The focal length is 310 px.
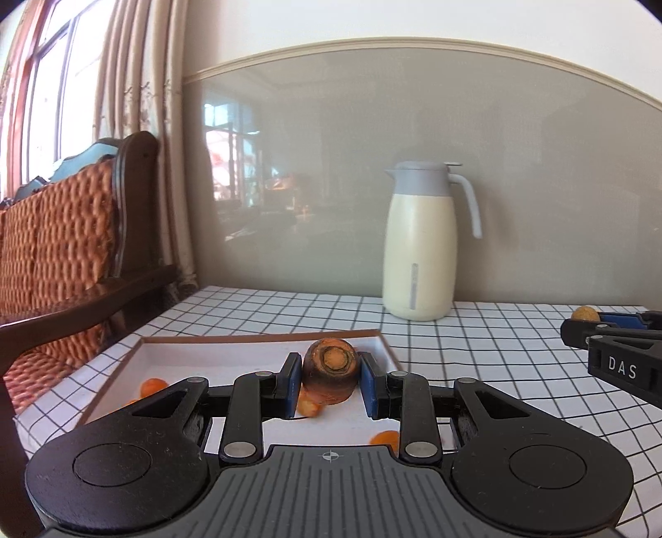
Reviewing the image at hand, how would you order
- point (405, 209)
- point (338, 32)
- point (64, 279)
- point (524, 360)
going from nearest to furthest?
1. point (524, 360)
2. point (405, 209)
3. point (338, 32)
4. point (64, 279)

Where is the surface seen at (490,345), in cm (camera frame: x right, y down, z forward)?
(24.6, 9.2, 42.9)

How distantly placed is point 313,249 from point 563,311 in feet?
1.862

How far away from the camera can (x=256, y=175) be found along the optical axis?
0.655 metres

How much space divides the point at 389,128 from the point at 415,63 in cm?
16.4

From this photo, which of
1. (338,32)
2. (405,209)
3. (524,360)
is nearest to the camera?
(524,360)

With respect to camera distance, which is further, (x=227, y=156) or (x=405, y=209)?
(x=227, y=156)

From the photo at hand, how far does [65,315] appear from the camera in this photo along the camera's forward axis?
37.2 centimetres

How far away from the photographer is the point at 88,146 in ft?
2.073

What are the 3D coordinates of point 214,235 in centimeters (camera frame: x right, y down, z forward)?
(-29.0, -12.5, 72.4)

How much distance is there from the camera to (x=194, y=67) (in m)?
0.607

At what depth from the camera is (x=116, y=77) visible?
0.546 m

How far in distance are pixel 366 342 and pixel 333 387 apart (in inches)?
10.84

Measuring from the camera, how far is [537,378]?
1.100 feet

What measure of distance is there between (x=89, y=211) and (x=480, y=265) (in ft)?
2.964

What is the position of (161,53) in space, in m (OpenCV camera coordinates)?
(-0.437, -0.601, 0.539)

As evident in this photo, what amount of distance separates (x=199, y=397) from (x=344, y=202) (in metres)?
0.591

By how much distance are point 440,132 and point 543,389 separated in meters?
0.499

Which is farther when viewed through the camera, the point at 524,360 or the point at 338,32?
the point at 338,32

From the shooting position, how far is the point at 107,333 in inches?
21.91

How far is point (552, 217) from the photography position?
53.1 cm

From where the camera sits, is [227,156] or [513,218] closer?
[513,218]

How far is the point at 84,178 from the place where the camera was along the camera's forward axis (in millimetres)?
565
